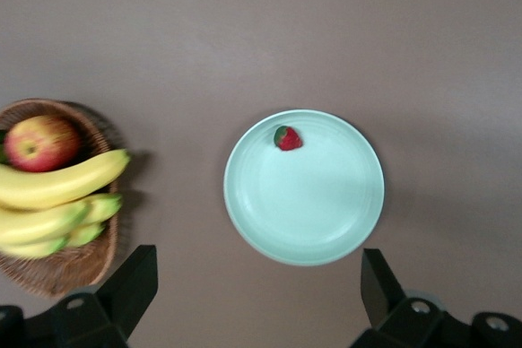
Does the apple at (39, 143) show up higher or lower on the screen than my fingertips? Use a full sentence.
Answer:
The apple at (39, 143) is higher in the shot.
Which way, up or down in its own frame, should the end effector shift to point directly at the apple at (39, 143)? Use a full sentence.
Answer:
For pointing at the apple at (39, 143), the required vertical shift in the gripper's frame is up.
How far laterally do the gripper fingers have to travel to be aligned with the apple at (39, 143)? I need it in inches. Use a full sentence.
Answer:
Relative to the jaws, the side-to-side position of the apple at (39, 143) is 11.1 in left.
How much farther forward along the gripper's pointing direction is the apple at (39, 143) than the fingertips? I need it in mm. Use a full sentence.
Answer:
The apple at (39, 143) lies ahead of the gripper tips, along the gripper axis, by 254 mm.
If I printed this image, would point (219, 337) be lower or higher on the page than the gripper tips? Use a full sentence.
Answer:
In the image, point (219, 337) appears lower than the gripper tips.
